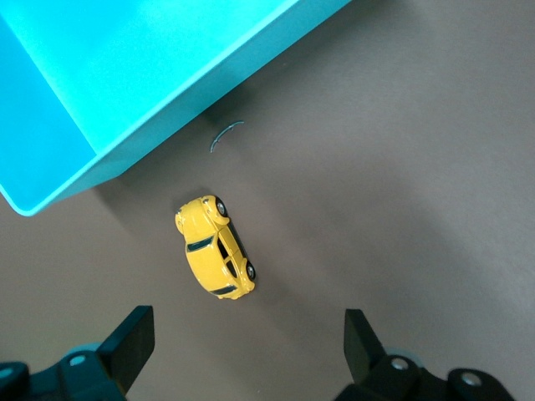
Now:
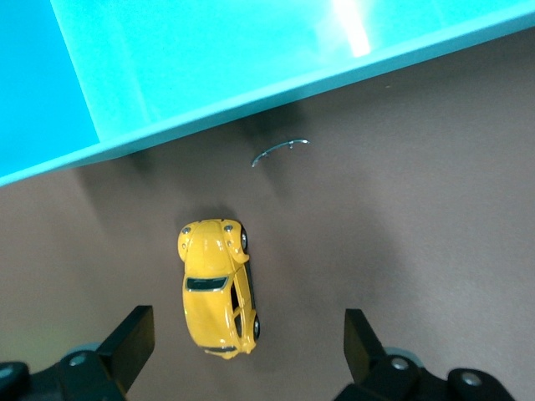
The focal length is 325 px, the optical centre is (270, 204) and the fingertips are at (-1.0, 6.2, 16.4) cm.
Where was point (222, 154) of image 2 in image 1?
[189, 150]
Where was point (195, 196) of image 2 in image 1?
[180, 187]
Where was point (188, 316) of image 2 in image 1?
[194, 269]
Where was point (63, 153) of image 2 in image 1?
[73, 173]
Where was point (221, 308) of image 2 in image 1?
[214, 259]
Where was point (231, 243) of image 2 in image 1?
[210, 211]
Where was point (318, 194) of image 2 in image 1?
[264, 157]
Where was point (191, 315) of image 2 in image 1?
[196, 268]
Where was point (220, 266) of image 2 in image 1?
[206, 230]
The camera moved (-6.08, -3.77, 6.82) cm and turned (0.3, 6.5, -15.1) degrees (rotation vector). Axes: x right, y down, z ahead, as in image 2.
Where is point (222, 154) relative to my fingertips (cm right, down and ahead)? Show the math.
Match in image 1: (189, 150)
Lens distortion: small
With the camera's turn undone = (189, 150) rotated by (-0.3, -6.5, 15.1) degrees = (167, 125)
Parallax in x = 167 - 222 = -55 px
Pixels from centre = 167 - 270 = -103 px
Depth = (focal length * move right - pixels from centre * move ahead) / parallax = (325 * (-6.08) - (-103) * 6.82) / (-55) = (-1976 - (-702.46)) / (-55) = -1273.54 / (-55) = 23.2 cm
Right of the camera = (x - centre x) * depth / focal length = (222 - 270) * 23.2 / 325 = -3.4 cm
Down from the camera = (y - centre y) * depth / focal length = (154 - 204) * 23.2 / 325 = -3.6 cm
From the fingertips = (right, down, depth) - fingertips = (-3.4, -3.6, 23.2) - (-1.0, 6.2, 16.4) = (-2.4, -9.8, 6.8) cm
Would the fingertips close on that exact spot? no
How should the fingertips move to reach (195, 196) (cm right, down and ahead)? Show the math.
Match in image 1: (180, 187)
Lens distortion: small
With the camera's turn undone = (180, 187) rotated by (-0.3, -6.5, 15.1) degrees = (147, 159)
Parallax in x = 147 - 195 = -48 px
Pixels from centre = 147 - 270 = -123 px
Depth = (focal length * move right - pixels from centre * move ahead) / parallax = (325 * (-6.08) - (-123) * 6.82) / (-48) = (-1976 - (-838.86)) / (-48) = -1137.14 / (-48) = 23.7 cm
Right of the camera = (x - centre x) * depth / focal length = (195 - 270) * 23.7 / 325 = -5.5 cm
Down from the camera = (y - centre y) * depth / focal length = (196 - 204) * 23.7 / 325 = -0.6 cm
From the fingertips = (right, down, depth) - fingertips = (-5.5, -0.6, 23.7) - (-1.0, 6.2, 16.4) = (-4.5, -6.8, 7.3) cm
Would the fingertips close on that exact spot? no
